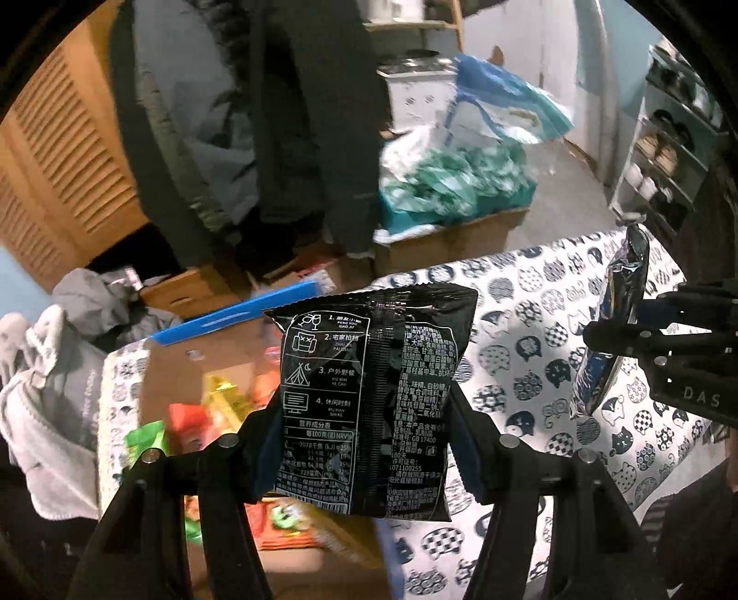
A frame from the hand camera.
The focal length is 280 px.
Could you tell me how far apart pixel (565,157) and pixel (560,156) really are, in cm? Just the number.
4.0
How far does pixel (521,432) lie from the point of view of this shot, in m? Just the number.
0.258
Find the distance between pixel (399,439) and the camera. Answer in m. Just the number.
0.093
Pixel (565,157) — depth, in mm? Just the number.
1166
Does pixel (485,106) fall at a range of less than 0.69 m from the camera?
Yes.
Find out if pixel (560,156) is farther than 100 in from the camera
No.
